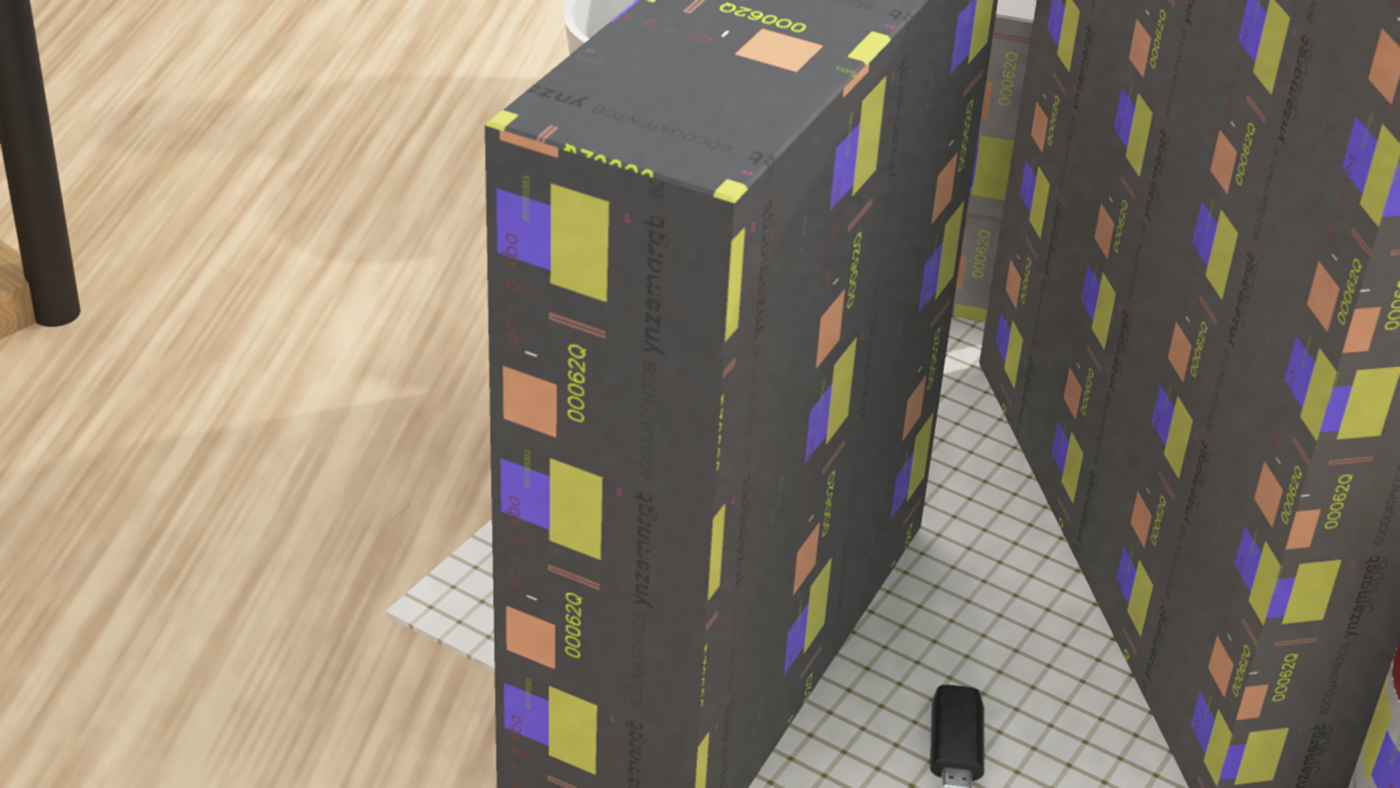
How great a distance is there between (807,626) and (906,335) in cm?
8.5

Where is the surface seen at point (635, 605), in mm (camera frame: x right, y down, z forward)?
(-16, 51, 508)

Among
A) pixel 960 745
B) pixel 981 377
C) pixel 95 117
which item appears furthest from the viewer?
pixel 95 117

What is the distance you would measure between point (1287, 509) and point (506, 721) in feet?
0.681

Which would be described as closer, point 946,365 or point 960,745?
point 960,745

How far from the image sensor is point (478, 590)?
64.0cm

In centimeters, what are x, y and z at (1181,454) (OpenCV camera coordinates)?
(13.2, 1.7, 57.5)

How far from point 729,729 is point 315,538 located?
0.577ft

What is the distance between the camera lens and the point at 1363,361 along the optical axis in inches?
19.04

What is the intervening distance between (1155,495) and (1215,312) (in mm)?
70

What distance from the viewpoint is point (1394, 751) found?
50.9 centimetres

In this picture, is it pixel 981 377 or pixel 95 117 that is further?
pixel 95 117

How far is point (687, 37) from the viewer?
0.481 metres

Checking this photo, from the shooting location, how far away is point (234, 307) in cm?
75.4

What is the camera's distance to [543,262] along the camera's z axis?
0.461 meters

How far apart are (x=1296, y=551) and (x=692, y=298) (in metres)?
0.176

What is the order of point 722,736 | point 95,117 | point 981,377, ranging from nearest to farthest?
point 722,736, point 981,377, point 95,117

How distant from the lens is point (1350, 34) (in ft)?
1.527

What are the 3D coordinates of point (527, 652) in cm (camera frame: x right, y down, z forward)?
(-4.4, 6.6, 53.6)

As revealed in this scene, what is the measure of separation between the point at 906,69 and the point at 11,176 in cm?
34.4

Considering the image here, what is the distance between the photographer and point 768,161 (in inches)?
17.32

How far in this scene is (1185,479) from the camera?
1.883 ft

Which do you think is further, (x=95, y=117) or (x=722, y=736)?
(x=95, y=117)
